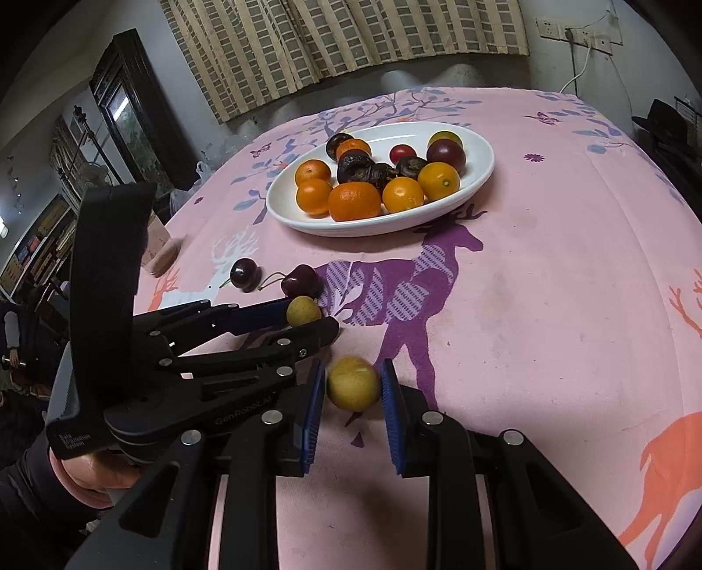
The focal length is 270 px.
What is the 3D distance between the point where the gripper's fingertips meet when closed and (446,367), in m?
0.053

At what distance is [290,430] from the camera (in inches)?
3.01

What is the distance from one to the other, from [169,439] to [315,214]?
23.4 centimetres

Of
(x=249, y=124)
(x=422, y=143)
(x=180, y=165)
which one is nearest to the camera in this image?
(x=422, y=143)

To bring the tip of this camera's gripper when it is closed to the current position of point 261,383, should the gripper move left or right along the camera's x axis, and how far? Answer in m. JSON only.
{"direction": "left", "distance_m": 0.037}

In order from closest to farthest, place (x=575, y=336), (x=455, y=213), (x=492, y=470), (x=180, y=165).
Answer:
1. (x=492, y=470)
2. (x=575, y=336)
3. (x=455, y=213)
4. (x=180, y=165)

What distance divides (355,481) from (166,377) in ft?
0.340

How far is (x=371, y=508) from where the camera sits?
0.104 m

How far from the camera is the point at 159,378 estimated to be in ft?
0.297

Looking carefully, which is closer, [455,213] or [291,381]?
[291,381]

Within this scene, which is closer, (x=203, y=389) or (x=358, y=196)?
(x=203, y=389)

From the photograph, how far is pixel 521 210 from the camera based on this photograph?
19.1 centimetres

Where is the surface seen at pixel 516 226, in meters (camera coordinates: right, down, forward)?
(0.131, -0.058, 0.183)

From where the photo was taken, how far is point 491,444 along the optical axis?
0.226ft

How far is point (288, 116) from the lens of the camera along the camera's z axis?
3.426ft

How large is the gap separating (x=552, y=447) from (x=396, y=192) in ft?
0.671

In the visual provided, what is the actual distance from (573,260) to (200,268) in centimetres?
38.9

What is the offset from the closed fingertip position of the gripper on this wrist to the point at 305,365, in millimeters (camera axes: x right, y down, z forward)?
(-32, 7, 42)

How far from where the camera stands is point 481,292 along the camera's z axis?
6.34 inches

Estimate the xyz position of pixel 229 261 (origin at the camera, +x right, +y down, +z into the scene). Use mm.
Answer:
(-143, -44, 289)

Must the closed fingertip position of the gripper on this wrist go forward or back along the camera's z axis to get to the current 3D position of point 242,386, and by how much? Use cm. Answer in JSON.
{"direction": "back", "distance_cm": 2.8}

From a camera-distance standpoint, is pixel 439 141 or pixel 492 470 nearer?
pixel 492 470

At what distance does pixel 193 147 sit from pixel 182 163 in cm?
14.7

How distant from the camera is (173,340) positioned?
13.5 centimetres

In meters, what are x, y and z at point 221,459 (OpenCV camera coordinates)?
(-0.038, 0.047, 0.062)

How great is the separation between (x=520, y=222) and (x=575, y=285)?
0.073m

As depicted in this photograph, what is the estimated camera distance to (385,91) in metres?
0.850
